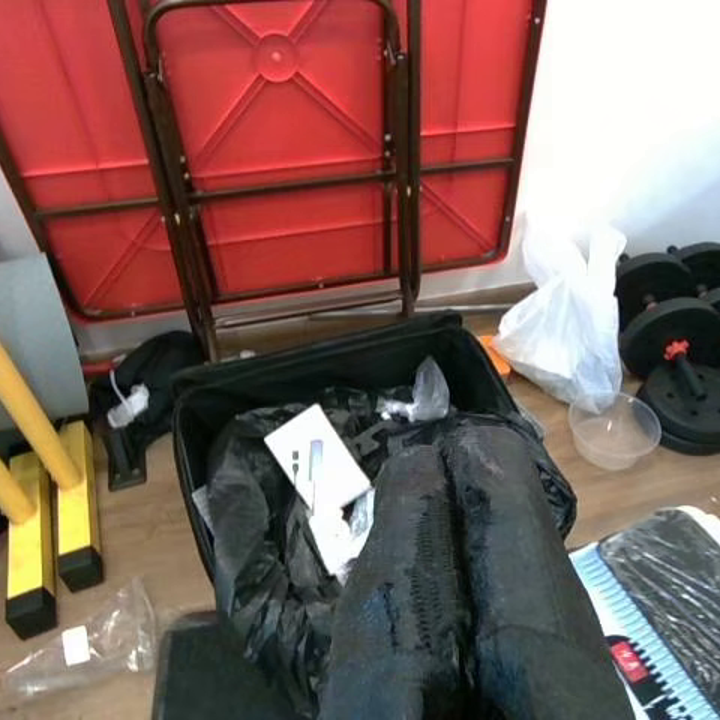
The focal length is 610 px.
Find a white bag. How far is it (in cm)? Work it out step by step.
Location: (567, 323)
Edge pixels: (513, 306), (619, 321)
Apparent span = sqrt((619 - 513)^2 + (321 - 306)^2) = 107 px
Physical span: about 21.1 cm
Depth = focal length * physical span / apparent span = 610 * 21.1 / 107 = 120.3 cm
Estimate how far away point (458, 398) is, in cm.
101.3
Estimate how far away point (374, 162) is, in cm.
106.9
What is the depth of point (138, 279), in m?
1.086
